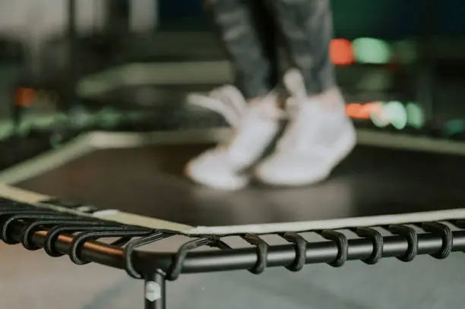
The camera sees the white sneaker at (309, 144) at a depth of 2.01m.
